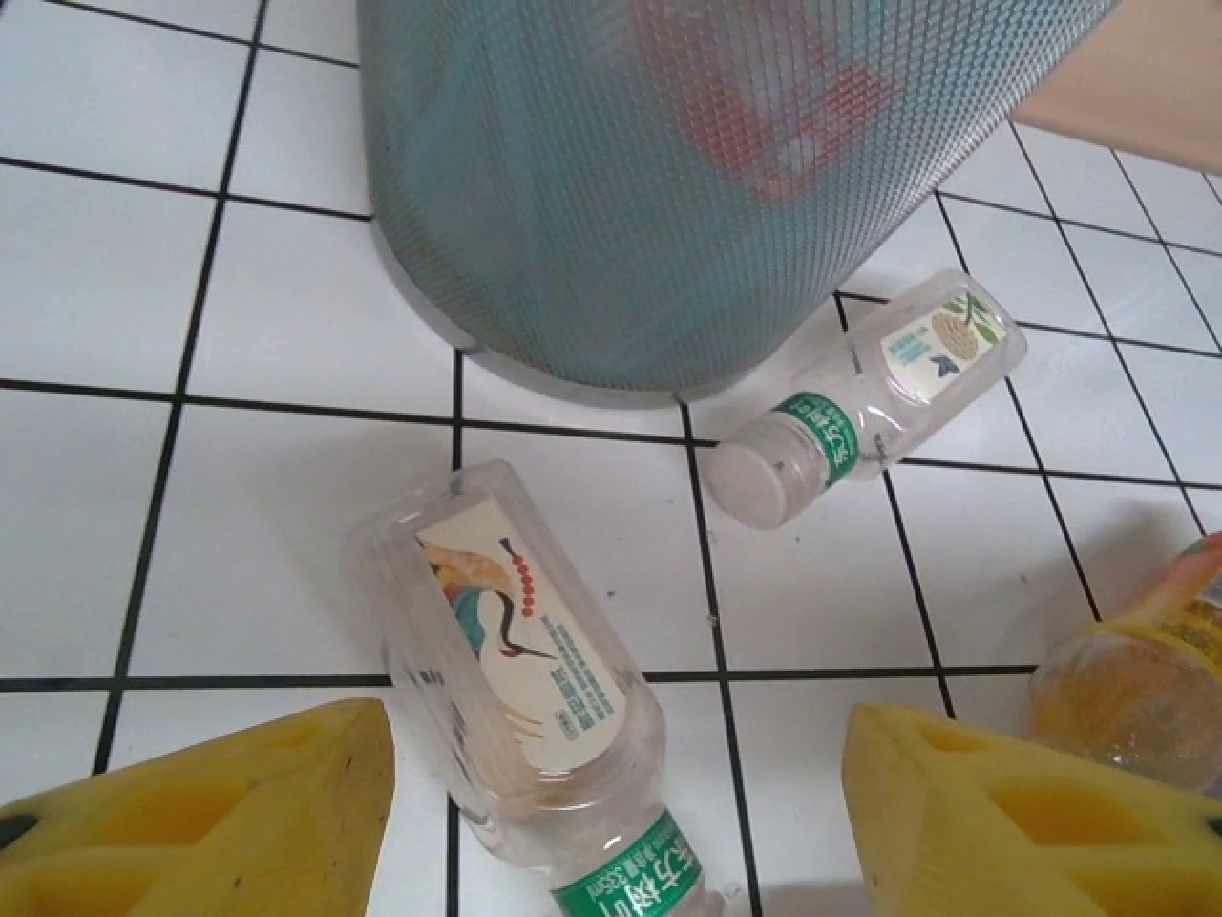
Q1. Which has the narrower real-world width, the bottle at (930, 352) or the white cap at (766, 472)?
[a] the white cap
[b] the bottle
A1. a

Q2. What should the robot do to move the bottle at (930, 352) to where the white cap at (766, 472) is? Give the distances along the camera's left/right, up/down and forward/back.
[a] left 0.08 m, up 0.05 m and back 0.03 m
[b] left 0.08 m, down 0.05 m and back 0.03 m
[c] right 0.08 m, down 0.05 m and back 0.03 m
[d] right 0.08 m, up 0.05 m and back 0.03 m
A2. b

